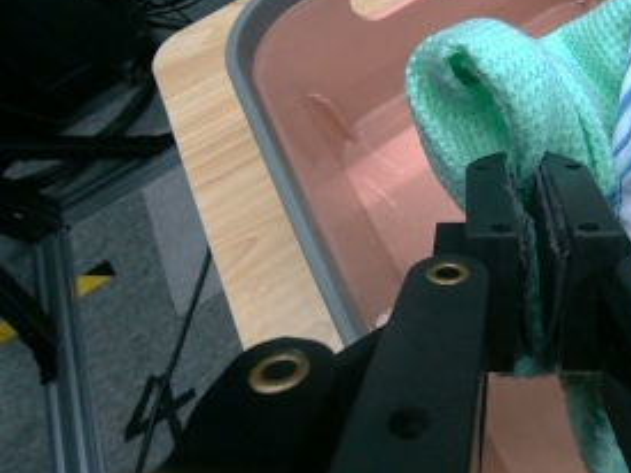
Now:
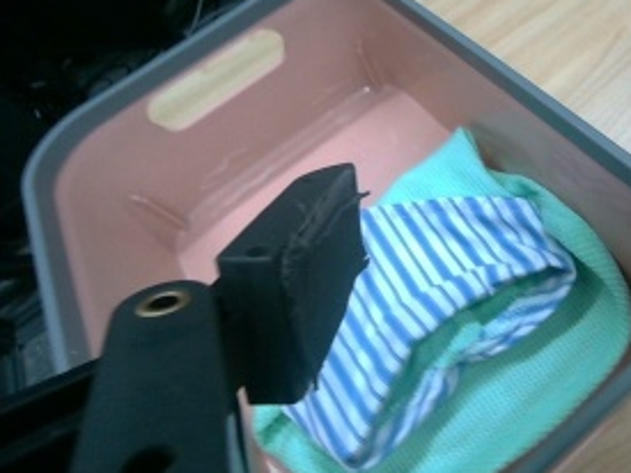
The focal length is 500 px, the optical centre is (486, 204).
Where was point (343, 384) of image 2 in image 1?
hidden
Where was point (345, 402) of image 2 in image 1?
hidden
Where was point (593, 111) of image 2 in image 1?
out of view
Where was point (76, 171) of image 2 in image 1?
[270, 54]
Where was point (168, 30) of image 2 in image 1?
out of view
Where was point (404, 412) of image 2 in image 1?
out of view
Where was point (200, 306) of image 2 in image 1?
on the gripper
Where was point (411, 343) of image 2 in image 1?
out of view
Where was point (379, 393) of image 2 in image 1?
out of view
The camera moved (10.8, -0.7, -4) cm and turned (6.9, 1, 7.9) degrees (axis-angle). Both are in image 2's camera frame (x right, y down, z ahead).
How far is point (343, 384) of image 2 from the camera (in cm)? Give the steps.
Same point in image 1: hidden, so can't triangulate
Depth by eye ≈ 20.0 cm
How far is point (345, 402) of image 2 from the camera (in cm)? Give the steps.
Same point in image 1: hidden, so can't triangulate
Depth by eye ≈ 19.6 cm
